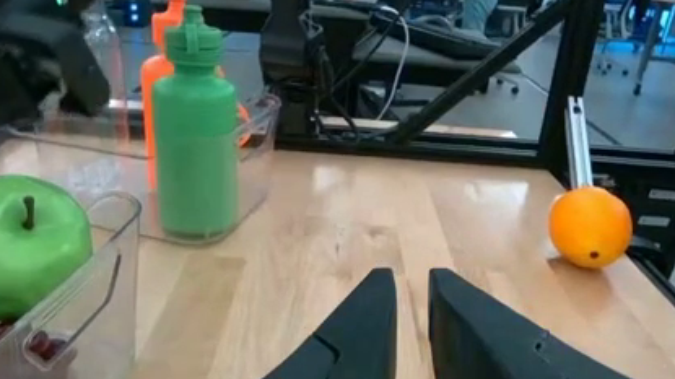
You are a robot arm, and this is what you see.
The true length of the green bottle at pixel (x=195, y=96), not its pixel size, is 20.5 centimeters.
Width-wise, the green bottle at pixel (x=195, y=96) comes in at 6.9 centimeters.
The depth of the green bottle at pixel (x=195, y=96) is 44.1 centimeters.
